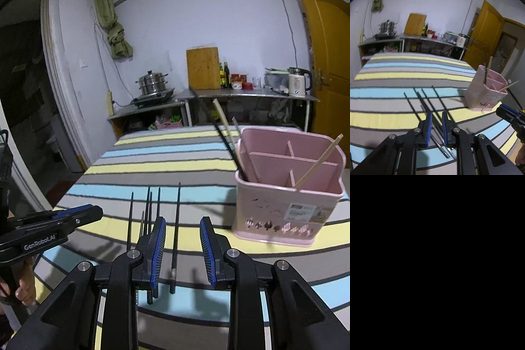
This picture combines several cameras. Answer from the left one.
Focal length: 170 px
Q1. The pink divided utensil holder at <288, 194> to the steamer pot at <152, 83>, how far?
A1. 1408 mm

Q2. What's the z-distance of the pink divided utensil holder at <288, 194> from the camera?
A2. 148 mm

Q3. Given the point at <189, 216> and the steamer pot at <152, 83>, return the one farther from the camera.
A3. The steamer pot at <152, 83>

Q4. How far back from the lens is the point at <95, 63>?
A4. 1116 mm

